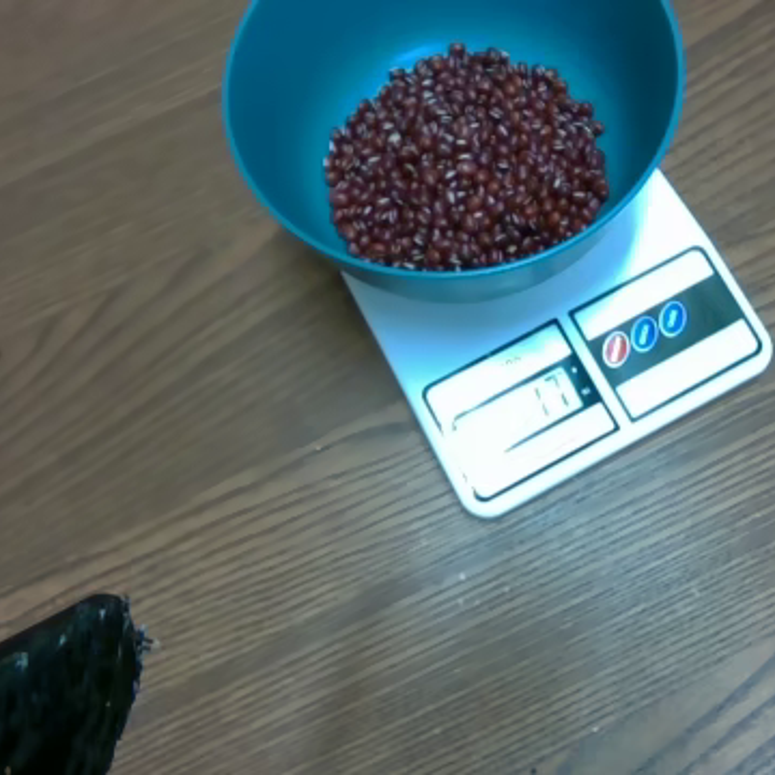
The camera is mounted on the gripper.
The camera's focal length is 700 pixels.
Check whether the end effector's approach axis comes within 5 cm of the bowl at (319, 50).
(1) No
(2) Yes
(1) No

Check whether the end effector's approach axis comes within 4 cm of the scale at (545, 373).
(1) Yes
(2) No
(2) No

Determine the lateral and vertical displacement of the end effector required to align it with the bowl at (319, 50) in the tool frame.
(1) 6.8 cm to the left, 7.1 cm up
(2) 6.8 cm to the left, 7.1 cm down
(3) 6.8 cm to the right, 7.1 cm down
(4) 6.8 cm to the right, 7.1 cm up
(1) 6.8 cm to the left, 7.1 cm up

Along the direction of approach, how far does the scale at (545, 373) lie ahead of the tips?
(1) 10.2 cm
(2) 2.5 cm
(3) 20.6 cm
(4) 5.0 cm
(3) 20.6 cm

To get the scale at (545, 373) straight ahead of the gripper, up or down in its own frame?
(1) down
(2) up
(1) down

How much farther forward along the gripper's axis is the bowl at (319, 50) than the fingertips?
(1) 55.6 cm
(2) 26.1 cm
(2) 26.1 cm

